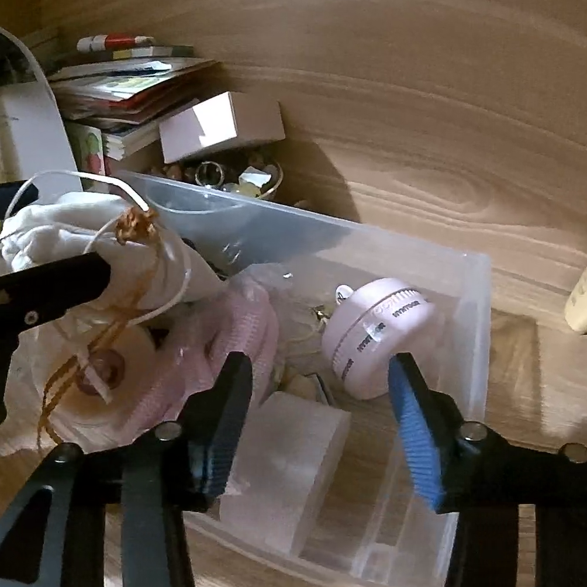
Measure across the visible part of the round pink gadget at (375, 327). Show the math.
Actual size ≈ 5.5 cm
Edge pixels: (331, 368), (417, 290)
Apparent size = √((417 - 331)² + (368 - 290)²) = 116 px
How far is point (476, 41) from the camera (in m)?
0.192
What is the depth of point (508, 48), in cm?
18.5
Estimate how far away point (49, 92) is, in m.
0.174
